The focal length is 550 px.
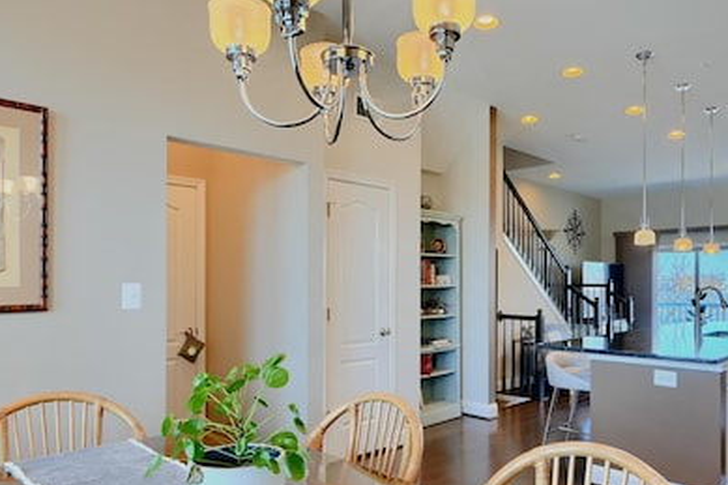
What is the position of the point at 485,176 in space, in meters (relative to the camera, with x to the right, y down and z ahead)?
(1.22, -0.64, 5.46)

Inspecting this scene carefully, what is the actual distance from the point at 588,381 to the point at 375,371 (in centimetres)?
165

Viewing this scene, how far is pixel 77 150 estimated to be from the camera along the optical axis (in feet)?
8.95

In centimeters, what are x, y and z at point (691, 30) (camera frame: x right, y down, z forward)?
(220, -141, 364)

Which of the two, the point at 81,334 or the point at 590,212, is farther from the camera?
the point at 590,212

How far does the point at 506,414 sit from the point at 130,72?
4437mm

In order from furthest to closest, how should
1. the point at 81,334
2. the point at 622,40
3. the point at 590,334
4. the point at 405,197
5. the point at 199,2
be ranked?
the point at 590,334 > the point at 405,197 > the point at 622,40 > the point at 199,2 > the point at 81,334

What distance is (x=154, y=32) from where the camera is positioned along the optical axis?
3.01 metres

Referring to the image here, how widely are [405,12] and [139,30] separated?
5.28ft

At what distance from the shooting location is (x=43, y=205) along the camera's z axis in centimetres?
260

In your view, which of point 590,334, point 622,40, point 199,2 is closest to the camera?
point 199,2

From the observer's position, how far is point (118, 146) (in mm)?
2853

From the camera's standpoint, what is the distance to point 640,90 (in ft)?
15.8

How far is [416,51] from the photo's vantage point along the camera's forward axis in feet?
6.46

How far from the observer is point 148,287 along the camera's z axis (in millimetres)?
2921

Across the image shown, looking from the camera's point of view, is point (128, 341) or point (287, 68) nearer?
point (128, 341)

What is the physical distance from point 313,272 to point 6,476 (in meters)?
2.19

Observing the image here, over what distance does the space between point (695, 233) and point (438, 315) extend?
6735 mm

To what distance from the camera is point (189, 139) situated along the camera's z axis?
3113 millimetres

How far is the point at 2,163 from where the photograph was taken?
8.22 feet

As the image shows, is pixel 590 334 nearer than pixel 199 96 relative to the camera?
No

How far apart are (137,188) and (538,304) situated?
528cm

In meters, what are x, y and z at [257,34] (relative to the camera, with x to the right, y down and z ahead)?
(-0.33, -0.66, 1.83)
